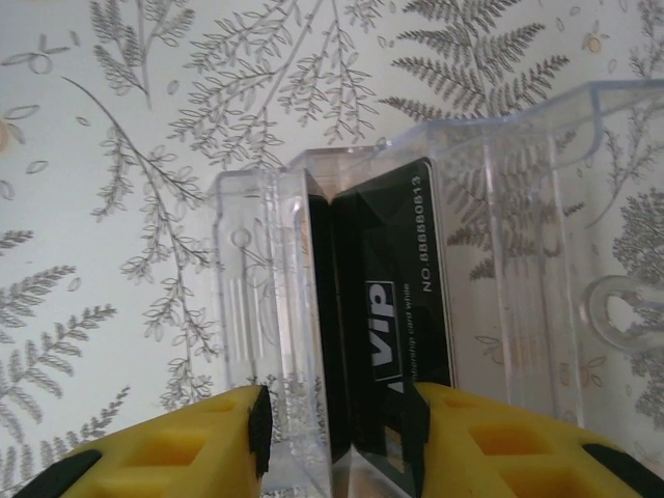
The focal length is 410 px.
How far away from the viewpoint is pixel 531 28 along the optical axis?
0.630 feet

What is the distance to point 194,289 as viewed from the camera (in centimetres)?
15.0

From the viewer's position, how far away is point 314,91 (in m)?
0.165

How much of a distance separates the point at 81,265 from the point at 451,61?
0.565 ft

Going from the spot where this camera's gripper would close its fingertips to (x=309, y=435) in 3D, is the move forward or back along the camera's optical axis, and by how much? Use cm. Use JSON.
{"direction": "forward", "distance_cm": 6.4}

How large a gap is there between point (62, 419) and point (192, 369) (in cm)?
4.5

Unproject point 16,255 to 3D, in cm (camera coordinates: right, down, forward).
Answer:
(-10.9, 0.2, 13.7)

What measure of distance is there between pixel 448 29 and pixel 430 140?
5.3cm

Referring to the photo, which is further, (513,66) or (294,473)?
(513,66)

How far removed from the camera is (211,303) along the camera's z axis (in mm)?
151

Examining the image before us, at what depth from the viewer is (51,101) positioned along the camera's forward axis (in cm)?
14.1

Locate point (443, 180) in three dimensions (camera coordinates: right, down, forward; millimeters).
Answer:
(47, -30, 177)

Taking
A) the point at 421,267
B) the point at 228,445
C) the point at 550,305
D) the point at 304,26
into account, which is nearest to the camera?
the point at 228,445

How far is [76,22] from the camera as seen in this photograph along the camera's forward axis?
0.473ft

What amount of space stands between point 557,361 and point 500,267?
0.175ft

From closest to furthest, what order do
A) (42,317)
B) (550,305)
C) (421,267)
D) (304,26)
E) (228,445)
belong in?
(228,445) < (421,267) < (42,317) < (304,26) < (550,305)

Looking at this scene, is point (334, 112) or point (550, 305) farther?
point (550, 305)

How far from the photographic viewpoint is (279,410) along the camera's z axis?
0.156 meters

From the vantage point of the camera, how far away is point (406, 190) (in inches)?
3.85

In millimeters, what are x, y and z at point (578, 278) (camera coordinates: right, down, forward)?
(117, 14, 192)

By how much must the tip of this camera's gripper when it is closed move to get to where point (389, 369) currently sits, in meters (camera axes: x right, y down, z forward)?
(0.013, -0.004, 0.014)

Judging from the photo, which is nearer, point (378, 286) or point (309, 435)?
point (378, 286)

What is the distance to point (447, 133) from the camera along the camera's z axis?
179 millimetres

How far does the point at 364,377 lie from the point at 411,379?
20mm

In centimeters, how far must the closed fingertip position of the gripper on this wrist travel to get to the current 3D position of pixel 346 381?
2.9

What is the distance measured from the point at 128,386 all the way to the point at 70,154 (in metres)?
0.085

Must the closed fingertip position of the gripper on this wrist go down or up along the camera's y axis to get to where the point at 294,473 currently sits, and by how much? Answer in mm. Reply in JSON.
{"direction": "down", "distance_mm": 52}
